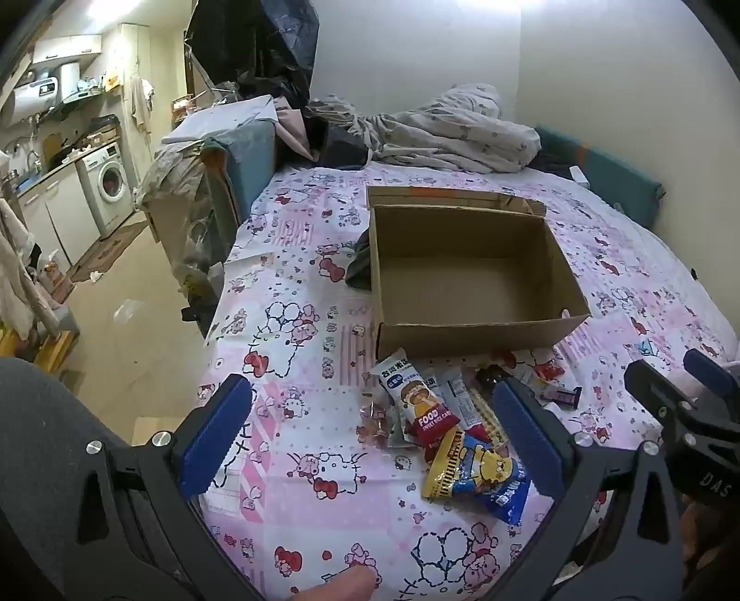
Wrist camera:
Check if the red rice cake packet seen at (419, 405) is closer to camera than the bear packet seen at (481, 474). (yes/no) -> no
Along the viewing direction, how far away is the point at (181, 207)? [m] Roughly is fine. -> 0.69 meters
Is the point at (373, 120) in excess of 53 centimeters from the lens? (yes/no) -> yes
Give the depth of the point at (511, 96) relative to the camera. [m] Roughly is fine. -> 1.43 meters
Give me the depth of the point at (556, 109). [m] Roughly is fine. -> 1.14 meters
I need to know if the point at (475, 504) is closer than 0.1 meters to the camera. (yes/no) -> no
